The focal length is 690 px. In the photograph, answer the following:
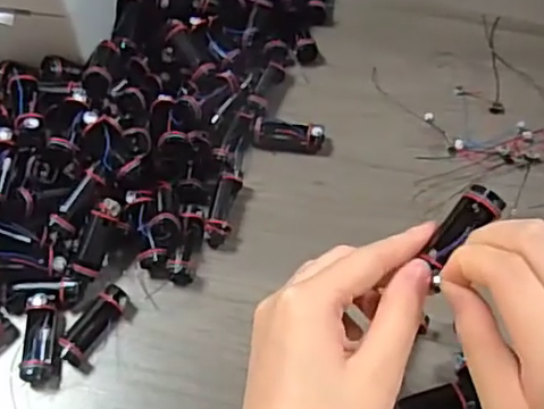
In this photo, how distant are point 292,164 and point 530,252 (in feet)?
0.735

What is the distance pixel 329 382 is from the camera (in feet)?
0.838

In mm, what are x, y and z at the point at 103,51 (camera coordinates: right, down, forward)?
(-114, -104, 467)

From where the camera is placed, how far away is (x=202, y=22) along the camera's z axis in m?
0.483

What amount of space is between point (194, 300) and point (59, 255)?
0.272 feet

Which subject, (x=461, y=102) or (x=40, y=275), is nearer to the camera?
(x=40, y=275)

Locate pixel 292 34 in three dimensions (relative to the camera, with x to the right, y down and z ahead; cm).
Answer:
(1.5, -12.4, 50.8)

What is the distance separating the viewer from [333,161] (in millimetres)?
461

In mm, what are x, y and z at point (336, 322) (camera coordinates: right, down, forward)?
(25, 46, 270)

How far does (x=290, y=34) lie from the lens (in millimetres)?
507

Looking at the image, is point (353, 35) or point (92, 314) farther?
point (353, 35)

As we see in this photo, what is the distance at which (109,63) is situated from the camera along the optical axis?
0.464 m

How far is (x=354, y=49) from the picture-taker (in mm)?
517

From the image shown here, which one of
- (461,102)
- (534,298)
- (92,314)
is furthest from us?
(461,102)

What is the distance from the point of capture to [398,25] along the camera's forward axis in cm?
52.9

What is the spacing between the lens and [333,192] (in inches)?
17.61

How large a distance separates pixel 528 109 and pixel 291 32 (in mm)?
176

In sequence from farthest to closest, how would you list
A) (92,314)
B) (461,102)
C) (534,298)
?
(461,102) → (92,314) → (534,298)

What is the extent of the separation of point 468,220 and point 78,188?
0.759ft

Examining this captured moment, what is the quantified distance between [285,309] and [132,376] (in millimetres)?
158

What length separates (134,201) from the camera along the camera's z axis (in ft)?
1.385

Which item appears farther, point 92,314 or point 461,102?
point 461,102

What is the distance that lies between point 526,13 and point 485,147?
0.140m
